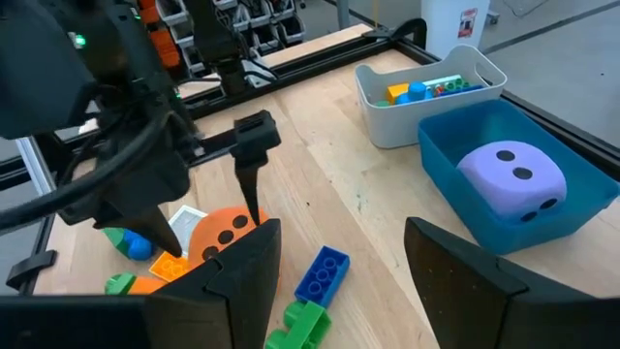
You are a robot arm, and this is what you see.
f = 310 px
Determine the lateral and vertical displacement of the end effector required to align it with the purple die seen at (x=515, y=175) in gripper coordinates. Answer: Move 18.9 centimeters to the right and 5.0 centimeters down.
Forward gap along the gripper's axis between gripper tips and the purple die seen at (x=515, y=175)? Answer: 18.8 centimeters from the fingertips.
